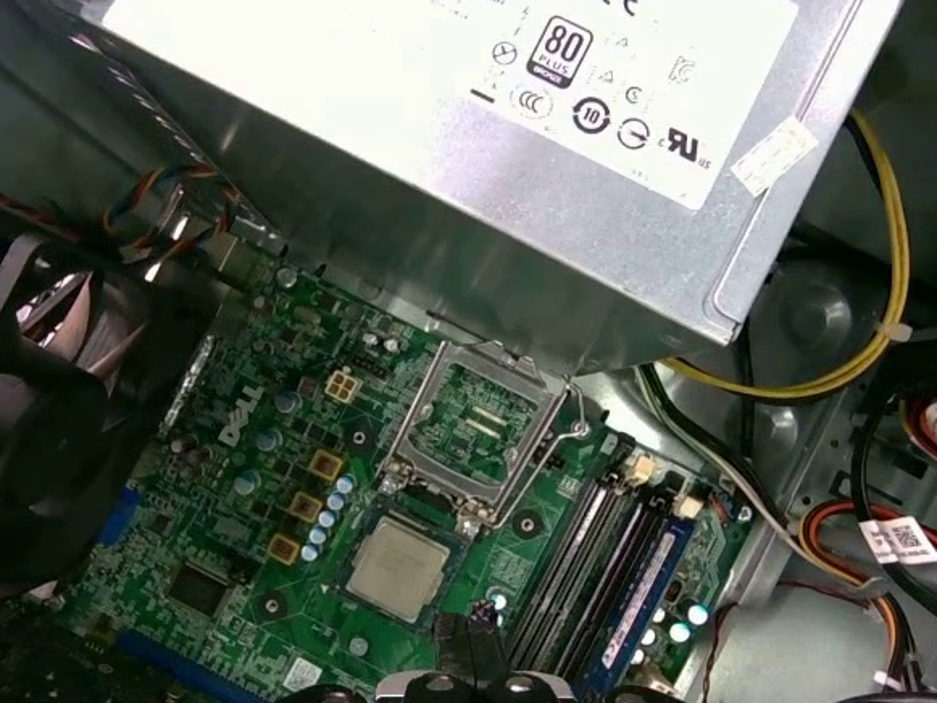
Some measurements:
[request] How far is the green board from where the picture was taken? [mm] Roughly is fine. Leave out the unit.
[reply] 254
[request] For a two-finger grasp, how wide is the cpu? [mm] Roughly is fine. Leave out the unit.
[reply] 33
[request] Tell me how far into the scene the grey box sits, measured from the camera. [mm] Roughly is fine. Leave out the unit.
[reply] 115
[request] What's the depth to the cpu? [mm] Roughly is fine. Leave out the unit.
[reply] 248
